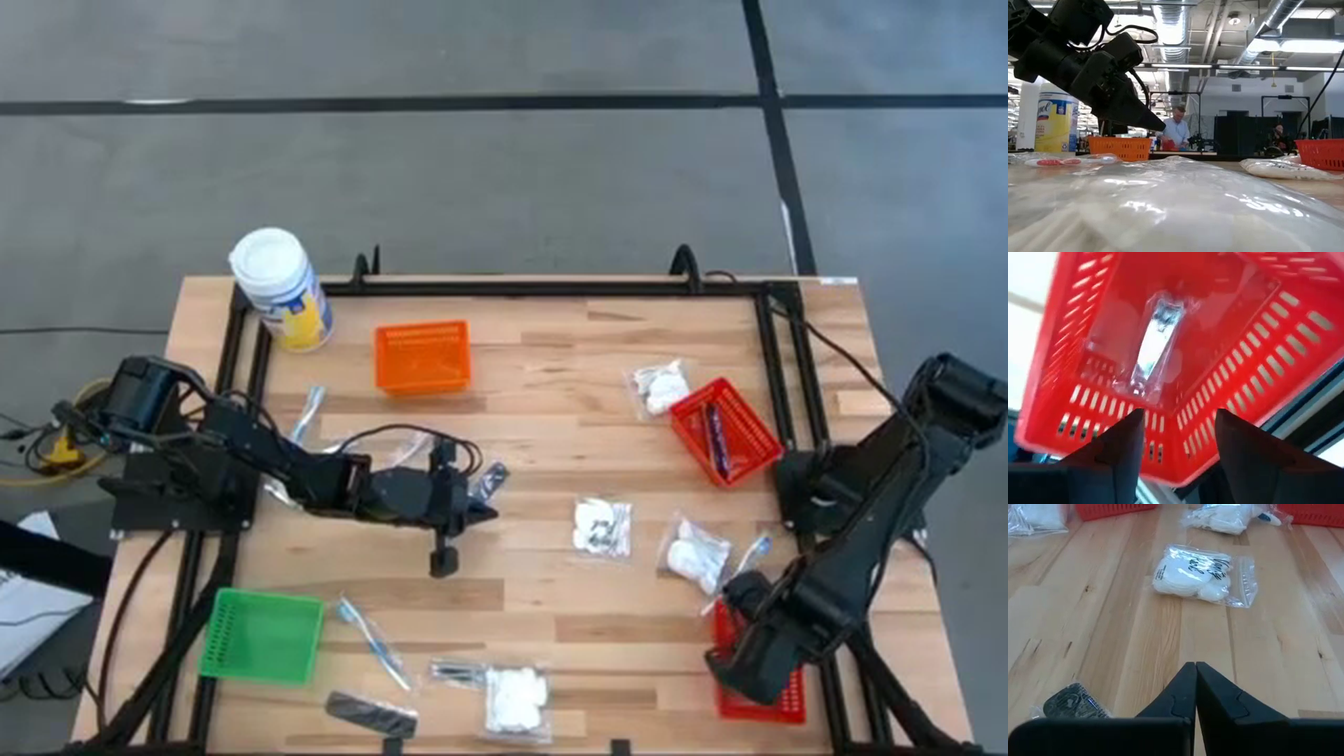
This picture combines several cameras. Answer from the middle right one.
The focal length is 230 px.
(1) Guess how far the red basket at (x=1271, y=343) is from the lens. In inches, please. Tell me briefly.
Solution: Along the camera's viewing axis, the red basket at (x=1271, y=343) is 5.1 inches out.
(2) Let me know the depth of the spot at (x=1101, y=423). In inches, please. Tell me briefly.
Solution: In camera coordinates, the spot at (x=1101, y=423) has a depth of 6.0 inches.
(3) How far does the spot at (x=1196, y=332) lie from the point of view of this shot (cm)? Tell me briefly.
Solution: The camera is separated from the spot at (x=1196, y=332) by 14.9 centimeters.
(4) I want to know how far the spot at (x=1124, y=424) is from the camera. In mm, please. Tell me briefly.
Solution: The range from the camera to the spot at (x=1124, y=424) is 83 millimeters.
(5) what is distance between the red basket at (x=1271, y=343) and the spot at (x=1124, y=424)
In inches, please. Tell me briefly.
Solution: The red basket at (x=1271, y=343) and the spot at (x=1124, y=424) are 3.7 inches apart.
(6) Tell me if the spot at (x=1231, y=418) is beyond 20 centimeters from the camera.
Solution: No.
